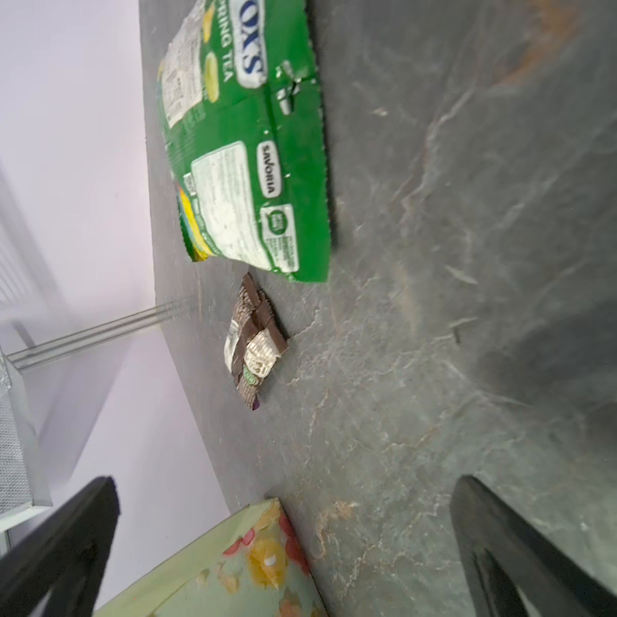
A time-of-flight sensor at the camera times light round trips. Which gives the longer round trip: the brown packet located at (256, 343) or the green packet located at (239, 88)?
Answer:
the brown packet
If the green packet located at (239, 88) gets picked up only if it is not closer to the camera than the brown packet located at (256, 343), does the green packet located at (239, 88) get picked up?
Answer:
no
